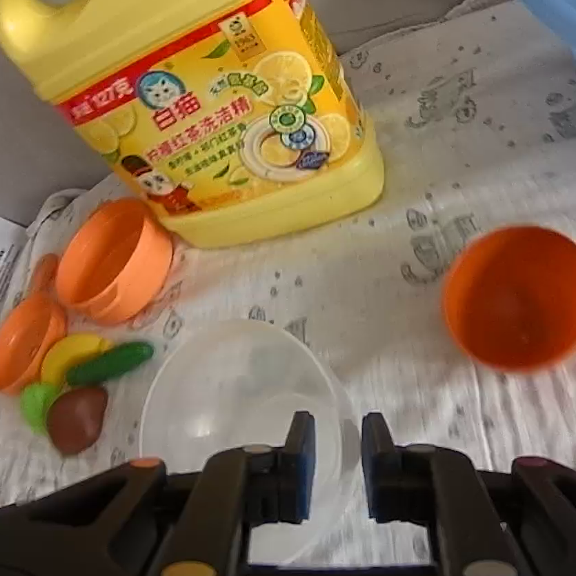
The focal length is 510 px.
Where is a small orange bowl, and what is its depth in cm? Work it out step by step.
Location: (523, 285)
Edge pixels: (520, 226), (520, 372)
Apparent size = 372 − 226 = 146 px
Actual size ≈ 6.3 cm
Distance from the camera = focal length × actual size ÷ apparent size = 510 × 6.3 ÷ 146 = 22.0 cm
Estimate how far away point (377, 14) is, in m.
0.326
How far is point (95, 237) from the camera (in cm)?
37.0
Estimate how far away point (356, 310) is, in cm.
26.5
